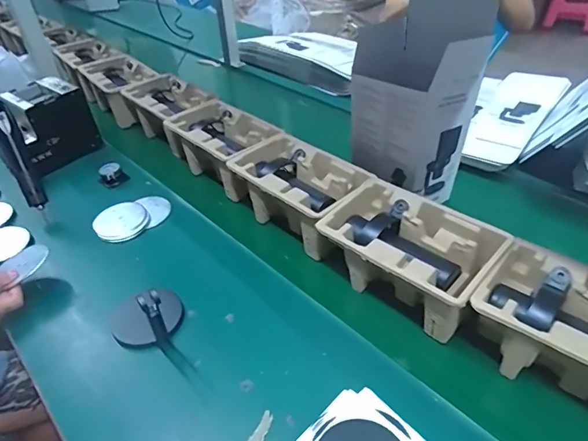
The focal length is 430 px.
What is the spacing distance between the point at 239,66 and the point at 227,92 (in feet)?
0.420

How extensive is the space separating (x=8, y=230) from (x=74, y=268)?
159mm

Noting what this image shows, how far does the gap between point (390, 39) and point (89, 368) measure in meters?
0.664

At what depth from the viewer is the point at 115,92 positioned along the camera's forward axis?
1033mm

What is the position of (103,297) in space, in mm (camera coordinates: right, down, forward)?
(-293, 118, 669)

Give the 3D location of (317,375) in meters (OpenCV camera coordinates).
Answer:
(0.030, 0.195, 0.549)

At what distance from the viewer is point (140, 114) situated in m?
1.022

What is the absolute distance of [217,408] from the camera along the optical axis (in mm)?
524

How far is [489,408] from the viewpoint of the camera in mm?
576

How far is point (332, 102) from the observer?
148.8cm

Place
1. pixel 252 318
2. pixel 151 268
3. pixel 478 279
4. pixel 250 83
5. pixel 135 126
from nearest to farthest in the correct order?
pixel 478 279 → pixel 252 318 → pixel 151 268 → pixel 135 126 → pixel 250 83

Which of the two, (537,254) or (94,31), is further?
(94,31)

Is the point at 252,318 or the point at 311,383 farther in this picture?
the point at 252,318

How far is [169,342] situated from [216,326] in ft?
0.225

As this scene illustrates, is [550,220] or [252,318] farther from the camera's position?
[550,220]

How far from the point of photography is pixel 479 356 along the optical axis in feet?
1.916

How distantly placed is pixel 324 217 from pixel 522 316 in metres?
0.279

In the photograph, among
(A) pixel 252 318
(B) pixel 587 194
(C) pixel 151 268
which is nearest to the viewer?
(A) pixel 252 318

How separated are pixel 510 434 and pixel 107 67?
123.5cm

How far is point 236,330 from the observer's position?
60.9cm

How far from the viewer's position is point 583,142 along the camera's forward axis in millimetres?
810

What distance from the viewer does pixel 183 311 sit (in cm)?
63.4

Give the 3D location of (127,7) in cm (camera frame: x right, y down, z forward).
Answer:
(-83.7, -106.6, 217.7)
